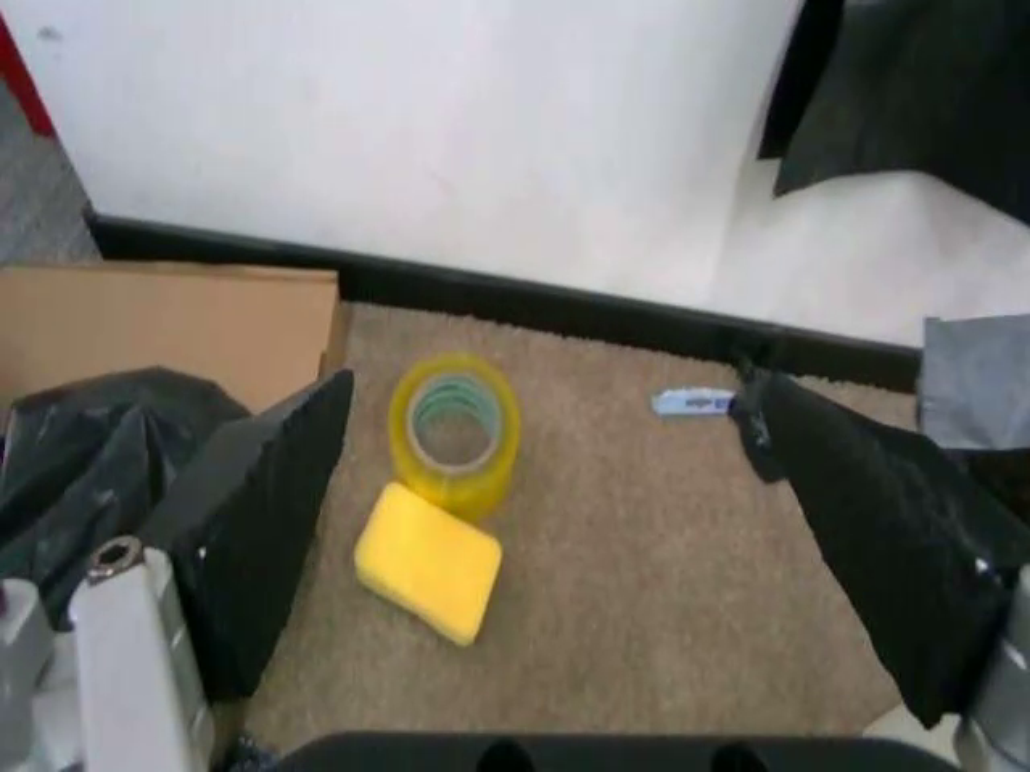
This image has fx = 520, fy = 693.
**Question:** If you measured the yellow block at (420, 555) with a tape, what would you get along its longest side (millimeters)?
**Answer:** About 112 millimetres.

**Question:** Please work out how wide the yellow tape roll is. [millimeters]
**Answer:** About 119 millimetres.

**Question:** Calculate the distance from the yellow block at (420, 555) to the yellow tape roll at (456, 381). [millimeters]
**Answer:** About 133 millimetres.

**Question:** Of the garbage bag at (98, 449) and the yellow block at (420, 555), which sits deeper in the scene?
**Answer:** The yellow block.

**Question:** Let me know the depth of the yellow tape roll. [millimeters]
**Answer:** About 509 millimetres.

